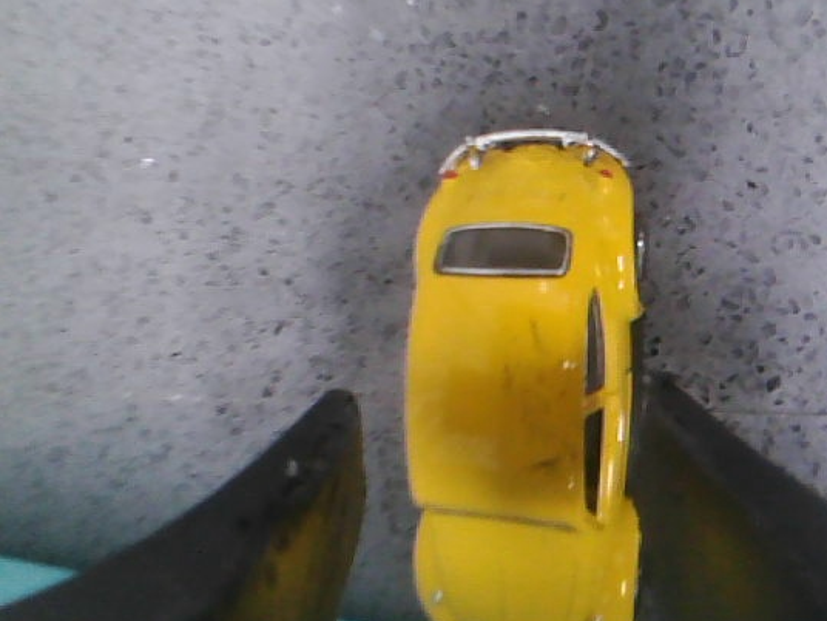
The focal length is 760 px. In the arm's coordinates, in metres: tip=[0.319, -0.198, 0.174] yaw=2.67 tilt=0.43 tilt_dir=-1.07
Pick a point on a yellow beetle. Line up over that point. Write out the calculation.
Yellow beetle: pixel (523, 416)
Going straight down, the gripper lands at: (502, 465)
Offset right in the image ≈ 0.003 m
Offset up in the image ≈ 0.008 m
Image right, in the arm's axes = (cos(yaw), sin(yaw)) = (cos(2.67), sin(2.67)) = (-0.891, 0.454)
Image up, in the arm's axes = (-sin(yaw), cos(yaw)) = (-0.454, -0.891)
Move = offset right × image right + offset up × image up = 0.003 × (-0.891, 0.454) + 0.008 × (-0.454, -0.891) = (-0.006, -0.006) m
Target = tip + move = (0.319, -0.198) + (-0.006, -0.006) = (0.313, -0.204) m
Distance to move = √((-0.006)² + (-0.006)²) = 0.008 m
Lined up already (within 0.02 m)? 0.008 < 0.02, so yes
